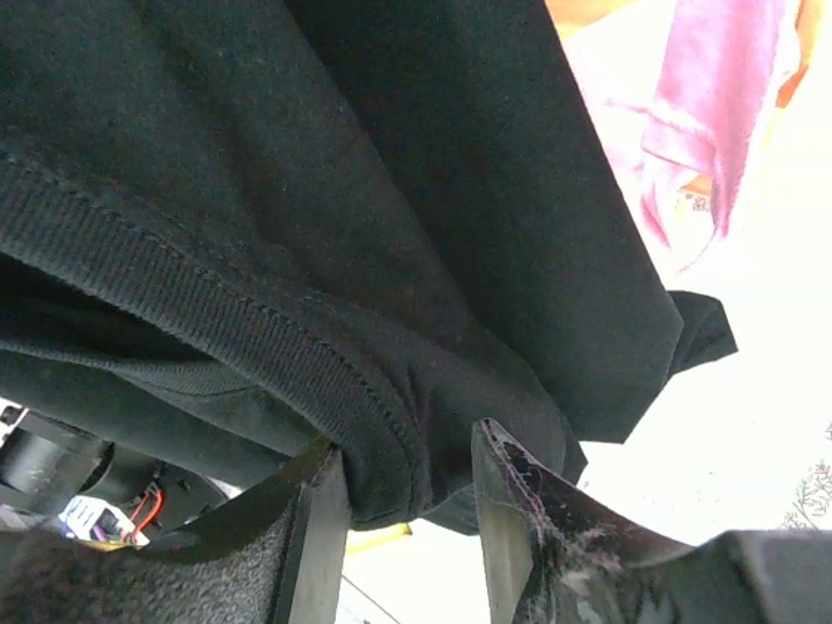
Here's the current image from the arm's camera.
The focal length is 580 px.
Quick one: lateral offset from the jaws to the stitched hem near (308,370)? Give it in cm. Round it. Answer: left 2 cm
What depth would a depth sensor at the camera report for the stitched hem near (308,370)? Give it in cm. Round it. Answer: 11 cm
